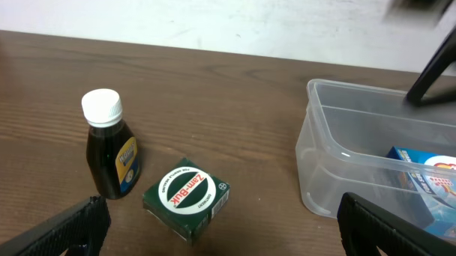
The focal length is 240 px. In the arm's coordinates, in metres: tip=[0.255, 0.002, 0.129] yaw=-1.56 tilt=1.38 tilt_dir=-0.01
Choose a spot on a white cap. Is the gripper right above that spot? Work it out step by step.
White cap: pixel (101, 101)
Spot straight below the gripper: below the picture
Offset right in the picture ~ -0.093 m
Offset up in the picture ~ 0.114 m
Picture right, in the arm's axes = (cos(yaw), sin(yaw)) = (cos(-1.56), sin(-1.56)) = (0.011, -1.000)
Picture up, in the arm's axes = (-sin(yaw), cos(yaw)) = (1.000, 0.011)
Move = offset right * picture right + offset up * picture up = -0.093 * (0.011, -1.000) + 0.114 * (1.000, 0.011) = (0.113, 0.094) m
New position = tip + move = (0.255, 0.002) + (0.113, 0.094) = (0.368, 0.096) m
Length of the move = sqrt(0.113**2 + 0.094**2) = 0.147 m
Lined up (within 0.02 m)? 0.147 >= 0.02, so no
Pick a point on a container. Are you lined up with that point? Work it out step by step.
Container: pixel (361, 121)
Spot straight below the gripper: below the picture
Offset right in the picture ~ 0.197 m
Offset up in the picture ~ 0.197 m
Picture right, in the arm's axes = (cos(yaw), sin(yaw)) = (cos(-1.56), sin(-1.56)) = (0.011, -1.000)
Picture up, in the arm's axes = (-sin(yaw), cos(yaw)) = (1.000, 0.011)
Move = offset right * picture right + offset up * picture up = 0.197 * (0.011, -1.000) + 0.197 * (1.000, 0.011) = (0.199, -0.195) m
New position = tip + move = (0.255, 0.002) + (0.199, -0.195) = (0.454, -0.193) m
Length of the move = sqrt(0.199**2 + (-0.195)**2) = 0.279 m
Lined up (within 0.02 m)? 0.279 >= 0.02, so no
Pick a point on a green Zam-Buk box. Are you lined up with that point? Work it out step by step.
Green Zam-Buk box: pixel (184, 199)
Spot straight below the gripper: below the picture
Offset right in the picture ~ -0.018 m
Offset up in the picture ~ 0.083 m
Picture right, in the arm's axes = (cos(yaw), sin(yaw)) = (cos(-1.56), sin(-1.56)) = (0.011, -1.000)
Picture up, in the arm's axes = (-sin(yaw), cos(yaw)) = (1.000, 0.011)
Move = offset right * picture right + offset up * picture up = -0.018 * (0.011, -1.000) + 0.083 * (1.000, 0.011) = (0.083, 0.019) m
New position = tip + move = (0.255, 0.002) + (0.083, 0.019) = (0.338, 0.021) m
Length of the move = sqrt(0.083**2 + 0.019**2) = 0.085 m
Lined up (within 0.02 m)? 0.085 >= 0.02, so no
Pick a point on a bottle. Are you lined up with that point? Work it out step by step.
Bottle: pixel (112, 147)
Spot straight below the gripper: below the picture
Offset right in the picture ~ -0.086 m
Offset up in the picture ~ 0.101 m
Picture right, in the arm's axes = (cos(yaw), sin(yaw)) = (cos(-1.56), sin(-1.56)) = (0.011, -1.000)
Picture up, in the arm's axes = (-sin(yaw), cos(yaw)) = (1.000, 0.011)
Move = offset right * picture right + offset up * picture up = -0.086 * (0.011, -1.000) + 0.101 * (1.000, 0.011) = (0.100, 0.087) m
New position = tip + move = (0.255, 0.002) + (0.100, 0.087) = (0.355, 0.089) m
Length of the move = sqrt(0.100**2 + 0.087**2) = 0.133 m
Lined up (within 0.02 m)? 0.133 >= 0.02, so no
